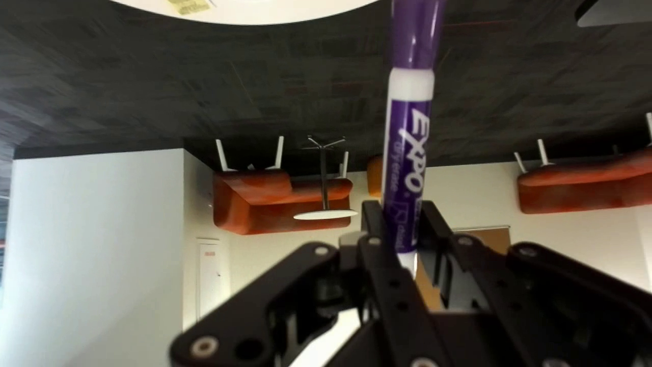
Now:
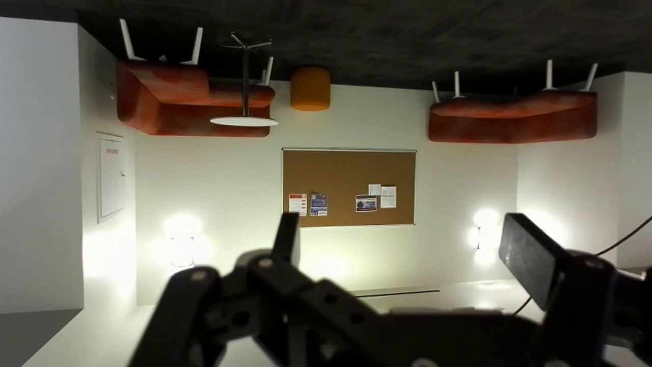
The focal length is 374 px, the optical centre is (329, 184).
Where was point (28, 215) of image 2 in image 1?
[140, 319]
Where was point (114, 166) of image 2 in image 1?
[211, 268]
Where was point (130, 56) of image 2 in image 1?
[224, 168]
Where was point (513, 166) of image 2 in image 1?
[633, 233]
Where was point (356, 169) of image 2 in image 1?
hidden
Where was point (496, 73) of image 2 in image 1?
[586, 134]
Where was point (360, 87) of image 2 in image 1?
[437, 167]
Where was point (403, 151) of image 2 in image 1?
[494, 227]
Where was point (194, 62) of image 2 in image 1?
[277, 166]
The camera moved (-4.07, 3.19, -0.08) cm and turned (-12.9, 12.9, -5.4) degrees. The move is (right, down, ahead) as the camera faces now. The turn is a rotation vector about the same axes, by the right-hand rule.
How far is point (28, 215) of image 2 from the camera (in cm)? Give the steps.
In image 1: (140, 319)
Lens distortion: small
Corrected for the turn = (140, 319) rotated by (12.9, -12.9, 5.4) degrees = (23, 219)
Shift in x = 23 - 28 = -5 px, too small to triangulate
Estimated depth ≈ 282.2 cm
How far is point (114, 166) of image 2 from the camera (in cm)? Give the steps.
In image 1: (211, 268)
Lens distortion: small
Corrected for the turn = (211, 268) rotated by (12.9, -12.9, 5.4) degrees = (109, 170)
Shift in x = 109 - 114 = -5 px, too small to triangulate
Estimated depth ≈ 362.0 cm
